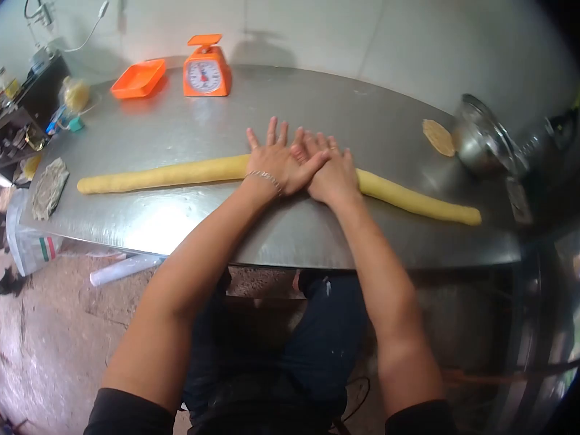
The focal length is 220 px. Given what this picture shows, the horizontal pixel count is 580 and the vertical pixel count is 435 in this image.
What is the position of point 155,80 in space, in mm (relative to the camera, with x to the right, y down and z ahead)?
(-381, -404, 470)

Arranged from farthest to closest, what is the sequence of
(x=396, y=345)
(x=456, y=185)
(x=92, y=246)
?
(x=92, y=246) → (x=456, y=185) → (x=396, y=345)

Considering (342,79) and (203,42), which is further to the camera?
(342,79)

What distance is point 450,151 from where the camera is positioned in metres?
0.570

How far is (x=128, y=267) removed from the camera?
0.952 metres

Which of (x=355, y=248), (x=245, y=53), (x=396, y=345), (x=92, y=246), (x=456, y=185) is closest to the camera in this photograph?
(x=396, y=345)

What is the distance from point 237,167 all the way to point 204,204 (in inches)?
3.64

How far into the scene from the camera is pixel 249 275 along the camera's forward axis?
1.106 m

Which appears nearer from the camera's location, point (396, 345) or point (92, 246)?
point (396, 345)

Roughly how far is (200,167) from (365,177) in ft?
1.056

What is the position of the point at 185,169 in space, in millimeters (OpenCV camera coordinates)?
(-196, -91, 380)

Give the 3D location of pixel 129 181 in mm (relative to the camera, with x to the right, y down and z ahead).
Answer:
(-319, -73, 358)

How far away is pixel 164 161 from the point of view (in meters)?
0.411

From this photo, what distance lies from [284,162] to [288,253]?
0.529 ft

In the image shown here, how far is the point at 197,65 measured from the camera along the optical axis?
422mm

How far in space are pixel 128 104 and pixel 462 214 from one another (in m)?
0.978

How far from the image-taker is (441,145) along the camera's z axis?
22.54 inches

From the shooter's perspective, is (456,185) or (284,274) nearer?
(456,185)

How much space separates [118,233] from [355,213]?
17.79 inches

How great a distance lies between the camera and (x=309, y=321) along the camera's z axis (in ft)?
1.577

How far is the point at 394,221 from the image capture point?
436mm

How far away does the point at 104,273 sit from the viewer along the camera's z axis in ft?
2.884

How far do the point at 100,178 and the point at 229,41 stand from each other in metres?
0.512
